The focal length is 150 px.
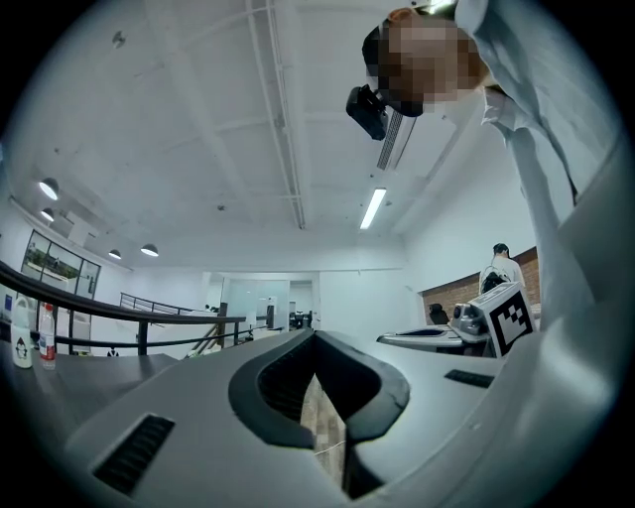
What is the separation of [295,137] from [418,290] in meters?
4.25

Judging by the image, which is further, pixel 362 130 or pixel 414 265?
pixel 414 265

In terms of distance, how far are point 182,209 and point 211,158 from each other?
221.8 centimetres

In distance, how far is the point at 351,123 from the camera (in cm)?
173.3

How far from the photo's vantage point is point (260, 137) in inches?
77.90

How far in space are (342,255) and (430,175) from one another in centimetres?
270.6

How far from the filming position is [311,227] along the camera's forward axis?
164.77 inches

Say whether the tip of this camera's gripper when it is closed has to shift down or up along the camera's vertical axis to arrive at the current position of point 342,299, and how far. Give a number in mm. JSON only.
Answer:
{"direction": "down", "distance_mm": 1092}

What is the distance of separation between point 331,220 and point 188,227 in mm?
4777

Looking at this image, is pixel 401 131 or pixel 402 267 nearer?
pixel 401 131

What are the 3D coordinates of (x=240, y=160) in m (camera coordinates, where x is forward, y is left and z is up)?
(2.349, 1.444, 1.758)

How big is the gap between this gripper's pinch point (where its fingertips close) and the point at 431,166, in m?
2.51

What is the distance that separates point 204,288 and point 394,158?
5.71 m

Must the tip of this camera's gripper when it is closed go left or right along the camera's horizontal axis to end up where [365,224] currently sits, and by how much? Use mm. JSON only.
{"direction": "right", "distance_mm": 1045}

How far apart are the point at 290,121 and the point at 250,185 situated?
1.77 meters

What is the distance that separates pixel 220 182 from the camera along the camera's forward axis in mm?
2757

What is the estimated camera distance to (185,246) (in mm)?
3926

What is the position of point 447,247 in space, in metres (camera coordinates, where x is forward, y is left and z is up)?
(2.473, -2.641, 0.130)

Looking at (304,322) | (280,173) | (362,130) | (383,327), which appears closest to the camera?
(362,130)

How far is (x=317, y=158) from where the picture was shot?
232.0 centimetres

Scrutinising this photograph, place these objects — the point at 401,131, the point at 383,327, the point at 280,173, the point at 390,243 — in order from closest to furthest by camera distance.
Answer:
the point at 401,131, the point at 280,173, the point at 383,327, the point at 390,243

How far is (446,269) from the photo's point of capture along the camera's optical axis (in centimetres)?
250.4

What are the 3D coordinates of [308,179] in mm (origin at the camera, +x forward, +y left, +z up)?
(2624, 182, 1405)

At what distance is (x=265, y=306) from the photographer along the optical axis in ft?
17.37

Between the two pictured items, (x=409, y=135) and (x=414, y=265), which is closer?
(x=409, y=135)

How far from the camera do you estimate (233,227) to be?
13.592ft

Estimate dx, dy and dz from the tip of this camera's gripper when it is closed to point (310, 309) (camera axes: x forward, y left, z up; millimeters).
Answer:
(7436, 413, -2843)
